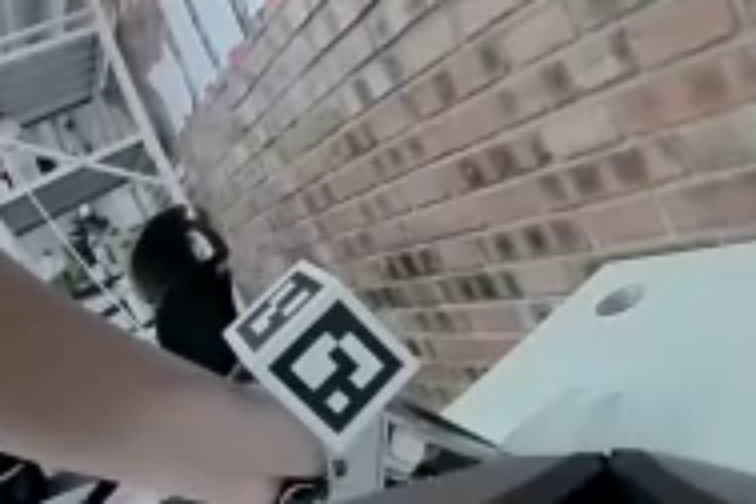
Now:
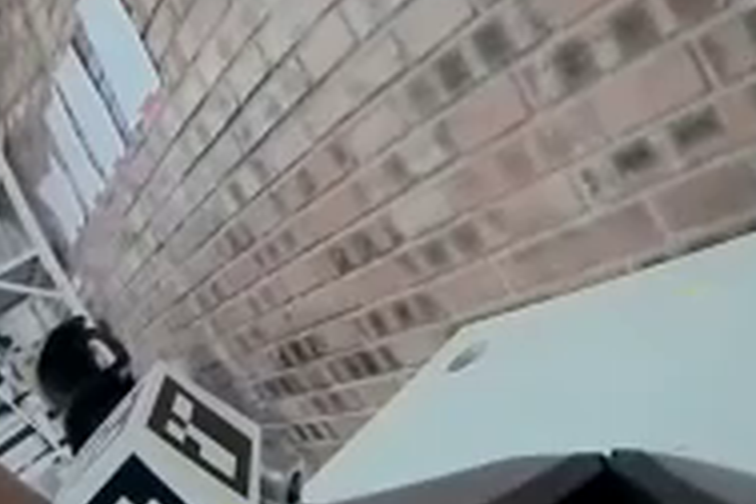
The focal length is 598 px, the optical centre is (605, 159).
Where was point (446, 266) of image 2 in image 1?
[598, 193]
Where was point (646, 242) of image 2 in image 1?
out of view
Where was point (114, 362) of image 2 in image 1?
[212, 255]
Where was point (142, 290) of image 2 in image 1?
[246, 184]
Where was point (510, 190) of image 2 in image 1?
[694, 115]
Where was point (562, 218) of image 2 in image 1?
[753, 155]
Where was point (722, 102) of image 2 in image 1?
out of view
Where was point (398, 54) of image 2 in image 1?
out of view
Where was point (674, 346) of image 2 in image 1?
out of view
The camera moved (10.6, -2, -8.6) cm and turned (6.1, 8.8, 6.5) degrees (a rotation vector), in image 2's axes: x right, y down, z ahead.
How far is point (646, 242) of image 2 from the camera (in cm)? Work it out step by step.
Match in image 1: out of view, so can't triangulate
Depth ≈ 64.0 cm
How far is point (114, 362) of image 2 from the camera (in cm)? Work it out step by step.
Match in image 1: (212, 255)
Lens distortion: too large to triangulate
Depth ≈ 109.1 cm
